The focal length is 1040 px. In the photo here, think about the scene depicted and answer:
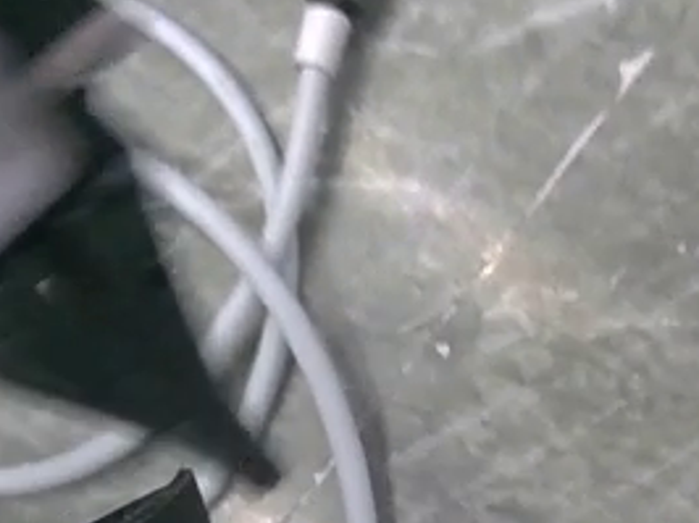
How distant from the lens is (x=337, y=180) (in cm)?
52.5

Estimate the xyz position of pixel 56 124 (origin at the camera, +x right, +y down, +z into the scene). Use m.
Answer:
(-0.040, -0.018, 0.153)

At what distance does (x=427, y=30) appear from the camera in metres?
0.53

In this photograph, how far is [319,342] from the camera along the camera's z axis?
0.47 meters

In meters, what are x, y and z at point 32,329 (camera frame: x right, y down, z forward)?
(-0.059, 0.014, 0.207)

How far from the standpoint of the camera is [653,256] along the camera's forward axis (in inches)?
18.67

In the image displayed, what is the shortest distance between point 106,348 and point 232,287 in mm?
296

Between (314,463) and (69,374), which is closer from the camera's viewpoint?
(69,374)

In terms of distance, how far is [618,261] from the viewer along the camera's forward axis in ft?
1.57

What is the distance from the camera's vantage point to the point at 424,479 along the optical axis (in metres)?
0.48

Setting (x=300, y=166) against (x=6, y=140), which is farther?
(x=300, y=166)

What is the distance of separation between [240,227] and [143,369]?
25.4 centimetres

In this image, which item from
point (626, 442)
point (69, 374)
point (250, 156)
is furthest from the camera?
point (250, 156)

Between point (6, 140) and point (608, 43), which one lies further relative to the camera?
point (608, 43)

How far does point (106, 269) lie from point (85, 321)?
0.01 metres

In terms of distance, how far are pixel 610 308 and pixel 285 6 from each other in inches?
8.95

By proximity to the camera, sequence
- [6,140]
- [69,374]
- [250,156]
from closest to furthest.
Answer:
[6,140] → [69,374] → [250,156]

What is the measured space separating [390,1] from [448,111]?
6.6 cm

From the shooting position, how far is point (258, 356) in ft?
1.66

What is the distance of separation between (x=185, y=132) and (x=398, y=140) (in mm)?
111

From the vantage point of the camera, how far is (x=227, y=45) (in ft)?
1.82

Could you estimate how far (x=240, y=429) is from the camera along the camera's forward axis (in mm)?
268

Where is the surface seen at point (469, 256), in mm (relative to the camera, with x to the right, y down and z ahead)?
(58, -2, 498)
